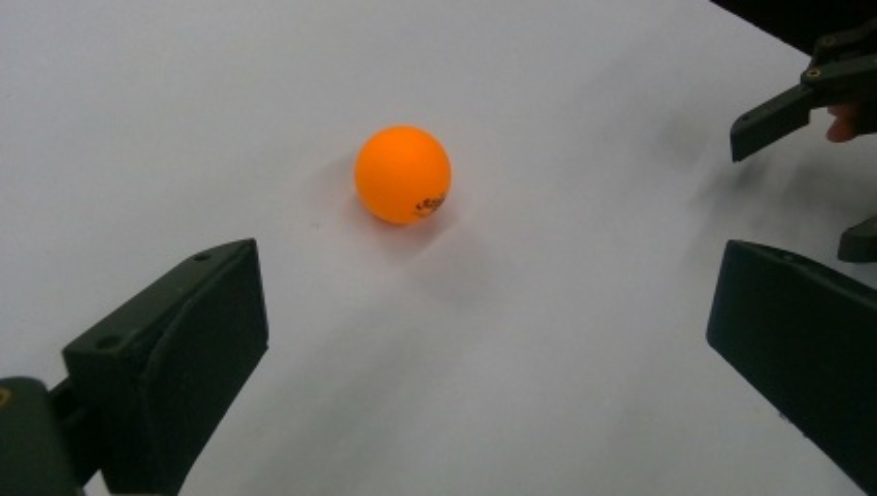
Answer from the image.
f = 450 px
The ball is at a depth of 17 cm.
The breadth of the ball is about 4 cm.
